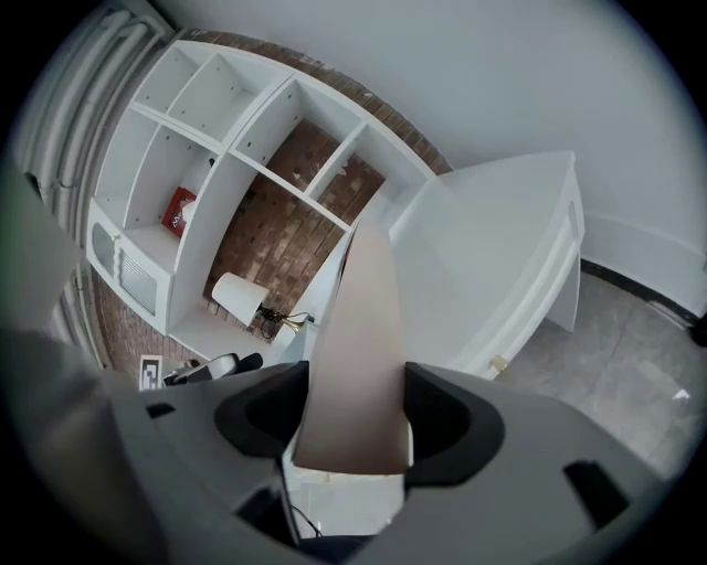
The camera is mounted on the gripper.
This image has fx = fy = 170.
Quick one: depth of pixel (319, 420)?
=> 6.8cm.
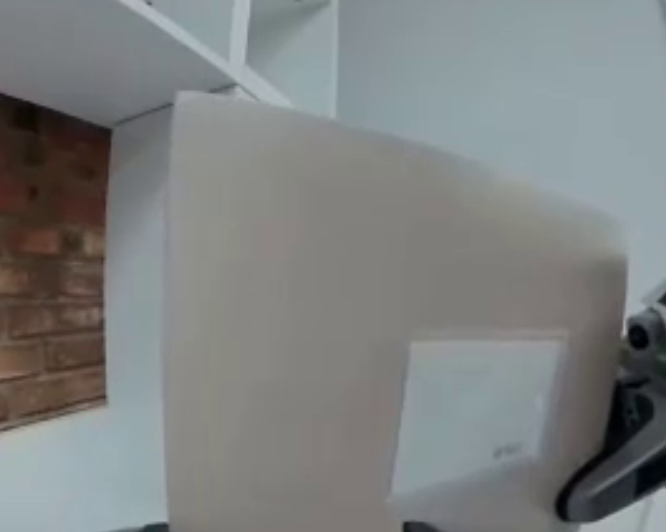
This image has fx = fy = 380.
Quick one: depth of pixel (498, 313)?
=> 13.6cm.
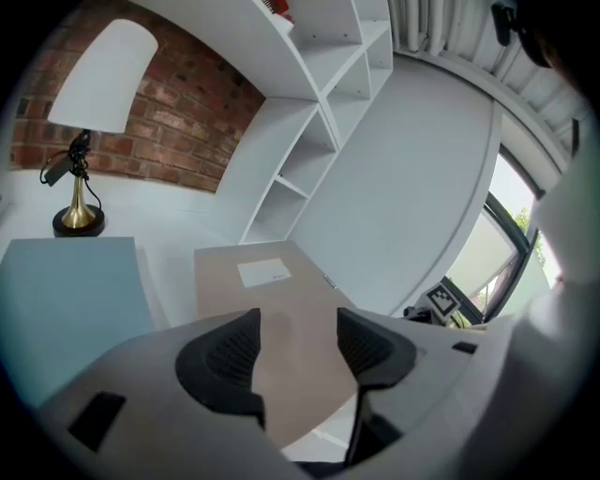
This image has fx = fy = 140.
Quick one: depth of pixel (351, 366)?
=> 6.9cm.
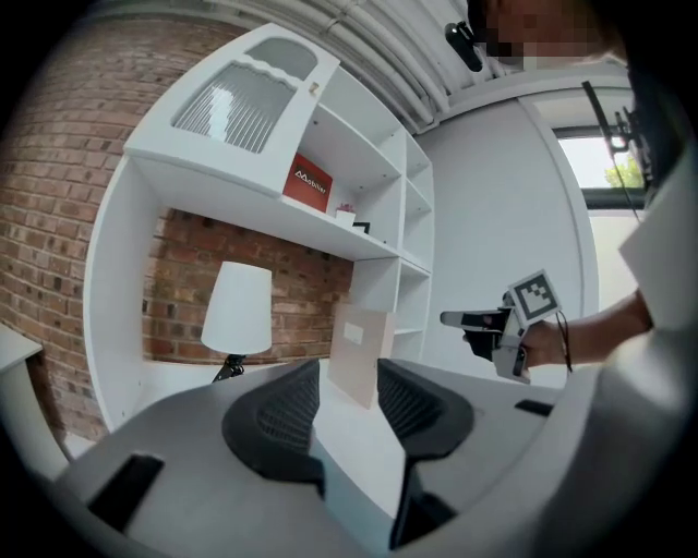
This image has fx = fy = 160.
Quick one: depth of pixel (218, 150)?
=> 18.6cm.
